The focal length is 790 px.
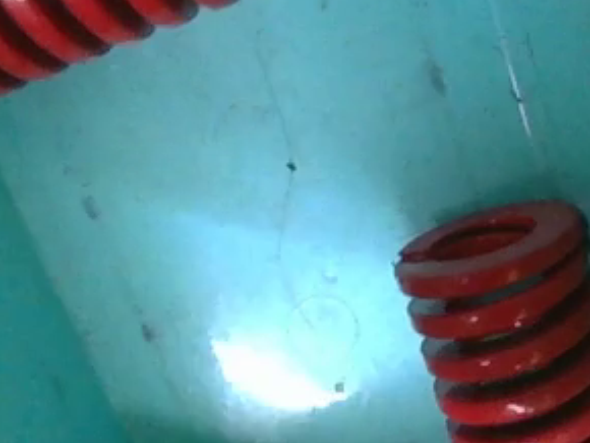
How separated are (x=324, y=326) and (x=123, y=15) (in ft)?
0.210

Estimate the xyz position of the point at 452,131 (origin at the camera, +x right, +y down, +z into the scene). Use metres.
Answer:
(0.027, -0.015, 0.133)

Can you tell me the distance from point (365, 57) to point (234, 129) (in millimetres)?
25

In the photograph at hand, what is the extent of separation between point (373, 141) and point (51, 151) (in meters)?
0.057

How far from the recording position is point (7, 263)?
0.141m

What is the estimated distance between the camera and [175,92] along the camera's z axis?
0.451 feet

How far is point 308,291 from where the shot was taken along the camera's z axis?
14.3 cm

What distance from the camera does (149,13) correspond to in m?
0.112

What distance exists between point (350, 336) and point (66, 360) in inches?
2.07

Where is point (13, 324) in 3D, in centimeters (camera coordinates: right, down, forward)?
(-4.9, 1.8, 13.9)

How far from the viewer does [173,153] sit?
5.51 inches

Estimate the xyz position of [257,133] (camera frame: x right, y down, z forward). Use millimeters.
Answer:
(-6, -15, 138)

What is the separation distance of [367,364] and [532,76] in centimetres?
5.8

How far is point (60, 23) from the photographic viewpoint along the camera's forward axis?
113mm

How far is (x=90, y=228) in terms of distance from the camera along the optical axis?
0.145 m

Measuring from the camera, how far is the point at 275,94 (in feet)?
0.445

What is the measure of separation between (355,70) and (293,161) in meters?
0.019

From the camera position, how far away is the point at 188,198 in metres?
0.142
